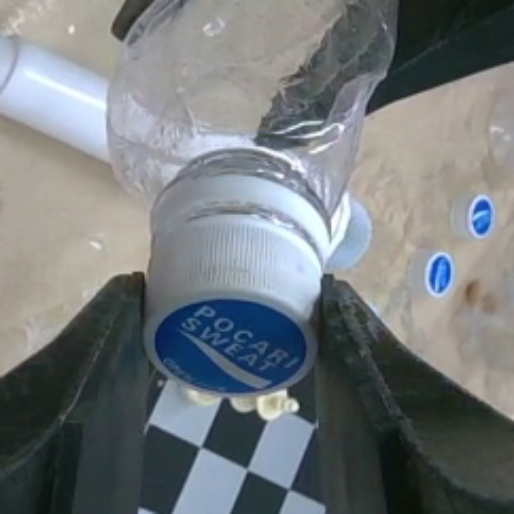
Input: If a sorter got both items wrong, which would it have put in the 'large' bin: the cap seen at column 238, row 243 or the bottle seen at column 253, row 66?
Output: The cap.
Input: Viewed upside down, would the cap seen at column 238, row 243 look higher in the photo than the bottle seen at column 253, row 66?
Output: Yes.
